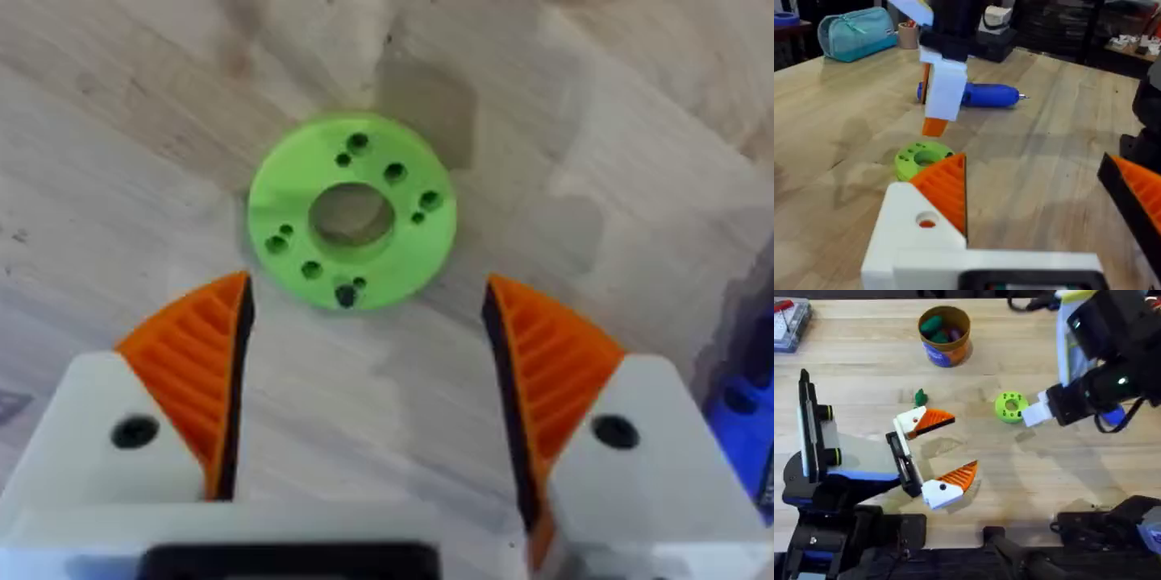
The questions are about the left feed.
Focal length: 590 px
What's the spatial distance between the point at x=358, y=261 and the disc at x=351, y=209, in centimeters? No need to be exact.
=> 2 cm
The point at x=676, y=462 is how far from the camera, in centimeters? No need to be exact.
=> 10 cm
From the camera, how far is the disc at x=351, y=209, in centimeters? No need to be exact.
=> 26 cm
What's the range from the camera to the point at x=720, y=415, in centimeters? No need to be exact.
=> 30 cm
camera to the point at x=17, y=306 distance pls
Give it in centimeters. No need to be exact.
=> 28 cm
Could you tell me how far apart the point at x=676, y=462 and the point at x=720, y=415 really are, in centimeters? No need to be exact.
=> 23 cm
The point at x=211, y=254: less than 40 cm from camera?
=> Yes
